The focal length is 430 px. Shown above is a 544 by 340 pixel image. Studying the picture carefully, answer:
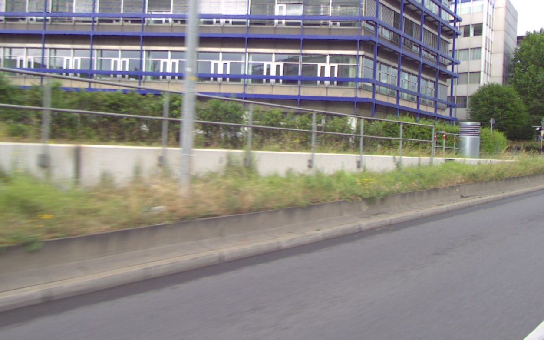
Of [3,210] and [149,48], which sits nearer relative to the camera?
[3,210]

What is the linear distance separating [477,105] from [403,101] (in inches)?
1198

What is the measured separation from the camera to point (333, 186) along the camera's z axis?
8472 millimetres

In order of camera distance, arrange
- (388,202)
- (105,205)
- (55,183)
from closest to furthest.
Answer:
(105,205) → (55,183) → (388,202)

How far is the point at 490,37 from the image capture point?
62467 mm

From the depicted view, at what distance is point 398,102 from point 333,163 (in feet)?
69.7

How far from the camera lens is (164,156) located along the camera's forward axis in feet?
24.7

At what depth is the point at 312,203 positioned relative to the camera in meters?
7.43

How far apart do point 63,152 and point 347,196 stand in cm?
496

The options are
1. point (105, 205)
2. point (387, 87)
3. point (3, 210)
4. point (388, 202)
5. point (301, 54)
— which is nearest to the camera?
point (3, 210)

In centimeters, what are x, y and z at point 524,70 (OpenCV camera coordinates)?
(3590, -1363, 6323)

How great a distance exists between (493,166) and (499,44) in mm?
58992

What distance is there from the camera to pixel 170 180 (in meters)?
7.14

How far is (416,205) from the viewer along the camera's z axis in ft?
31.9

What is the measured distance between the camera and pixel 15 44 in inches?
1154

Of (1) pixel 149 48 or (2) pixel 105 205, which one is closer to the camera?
(2) pixel 105 205

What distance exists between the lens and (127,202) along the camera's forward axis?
19.0ft

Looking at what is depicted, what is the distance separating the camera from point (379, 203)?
8.89 metres

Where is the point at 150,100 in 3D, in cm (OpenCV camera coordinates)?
(-369, -201, 1268)

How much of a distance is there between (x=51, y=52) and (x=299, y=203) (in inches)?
1148

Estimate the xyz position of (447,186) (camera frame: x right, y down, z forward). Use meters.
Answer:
(4.32, 0.38, 11.06)

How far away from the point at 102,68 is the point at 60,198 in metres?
27.6

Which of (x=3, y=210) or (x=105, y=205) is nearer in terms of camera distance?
(x=3, y=210)
